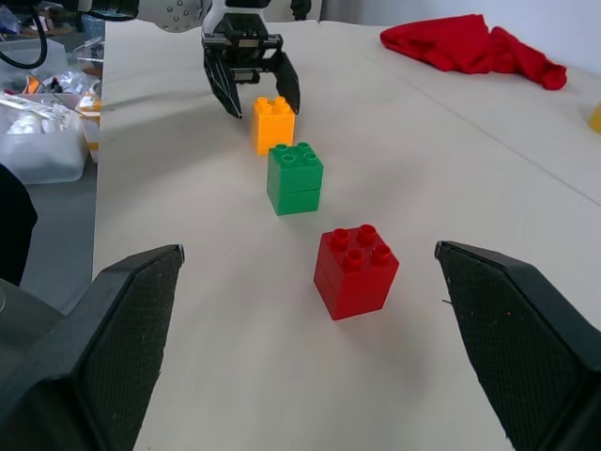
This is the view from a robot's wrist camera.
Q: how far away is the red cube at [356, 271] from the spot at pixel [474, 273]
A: 10.1 cm
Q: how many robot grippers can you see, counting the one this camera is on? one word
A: Two
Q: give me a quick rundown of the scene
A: A pale tabletop has red, green and orange toy blocks spaced out in a diagonal line, with a crumpled red cloth further back. The camera's own gripper jaws are open on either side of the view, and another robot gripper is down by the orange block. Off the left side of the table there are plastic containers and bags.
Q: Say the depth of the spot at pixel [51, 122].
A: 134.9 cm
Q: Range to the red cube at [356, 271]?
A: 18.5 cm
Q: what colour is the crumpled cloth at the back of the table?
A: The cloth is red.
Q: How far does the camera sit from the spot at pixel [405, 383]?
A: 17.9 cm
